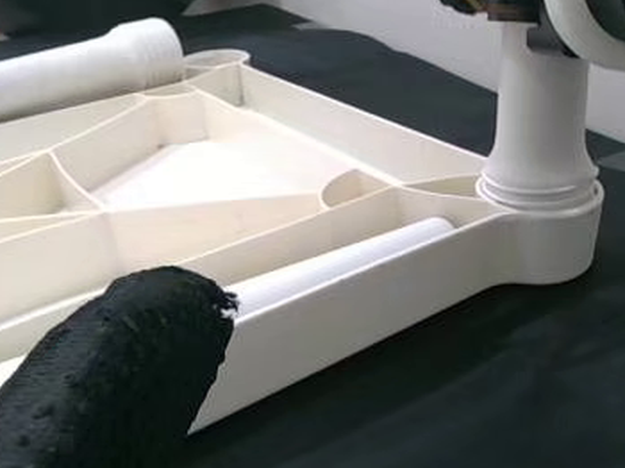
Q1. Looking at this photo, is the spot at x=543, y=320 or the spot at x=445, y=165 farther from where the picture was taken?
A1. The spot at x=445, y=165

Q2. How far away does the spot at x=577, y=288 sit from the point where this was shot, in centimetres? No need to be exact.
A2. Roughly 30 centimeters

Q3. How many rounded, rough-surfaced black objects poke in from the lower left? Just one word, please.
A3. One

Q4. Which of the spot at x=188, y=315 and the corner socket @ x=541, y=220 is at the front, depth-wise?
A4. The spot at x=188, y=315

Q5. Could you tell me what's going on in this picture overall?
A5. A white plastic piece of furniture, like a small table or stool, lies upside down on a dark cloth with its ribbed underside showing. One leg stands in a corner, and another lies loose across the frame. A rounded black object with a rough surface pokes in at the lower left.

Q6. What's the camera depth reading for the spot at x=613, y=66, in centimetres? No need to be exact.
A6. Roughly 23 centimeters

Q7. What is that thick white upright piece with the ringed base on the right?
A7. It looks like a plastic furniture leg fitted into the corner of the upside-down frame.

